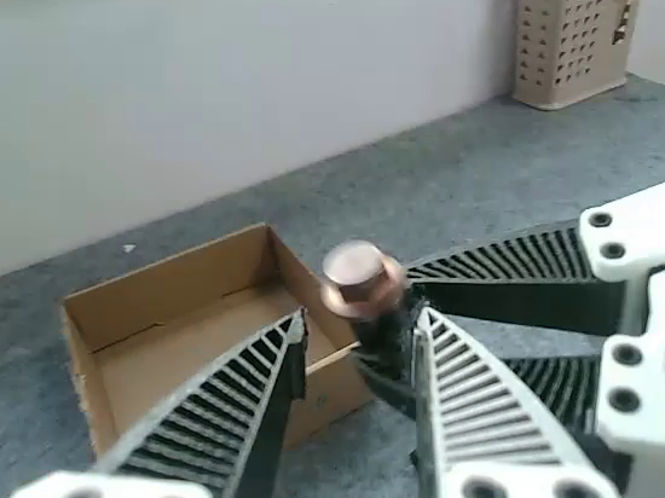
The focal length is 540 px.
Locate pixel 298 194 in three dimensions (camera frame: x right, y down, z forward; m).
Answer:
(-0.035, -0.055, 0.547)

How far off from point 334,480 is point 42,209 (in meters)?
0.34

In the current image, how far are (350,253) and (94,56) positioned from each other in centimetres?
38.3

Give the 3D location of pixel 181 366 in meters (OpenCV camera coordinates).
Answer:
(-0.102, 0.080, 0.375)

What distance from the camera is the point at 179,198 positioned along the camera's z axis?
53.4 centimetres

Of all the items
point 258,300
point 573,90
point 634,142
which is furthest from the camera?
point 573,90

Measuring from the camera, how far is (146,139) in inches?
19.26

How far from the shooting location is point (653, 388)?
10.7cm

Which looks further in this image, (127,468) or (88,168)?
(88,168)

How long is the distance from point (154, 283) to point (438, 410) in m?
0.33

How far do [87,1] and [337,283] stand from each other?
15.25 inches

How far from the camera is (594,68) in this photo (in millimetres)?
630

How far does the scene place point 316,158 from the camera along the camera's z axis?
0.59 m

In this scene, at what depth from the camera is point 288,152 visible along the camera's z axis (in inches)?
22.50

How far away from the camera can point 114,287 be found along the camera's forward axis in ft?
1.23

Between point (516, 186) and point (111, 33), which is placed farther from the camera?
point (516, 186)

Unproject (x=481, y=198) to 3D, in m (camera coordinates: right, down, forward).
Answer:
(0.140, -0.047, 0.509)

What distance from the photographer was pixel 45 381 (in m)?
0.38

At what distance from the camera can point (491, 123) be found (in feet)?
2.07

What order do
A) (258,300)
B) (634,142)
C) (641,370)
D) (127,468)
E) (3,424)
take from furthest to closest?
1. (634,142)
2. (258,300)
3. (3,424)
4. (641,370)
5. (127,468)

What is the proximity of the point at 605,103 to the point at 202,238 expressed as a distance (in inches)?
19.51

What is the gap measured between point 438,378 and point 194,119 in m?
0.45

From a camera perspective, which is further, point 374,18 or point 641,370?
point 374,18
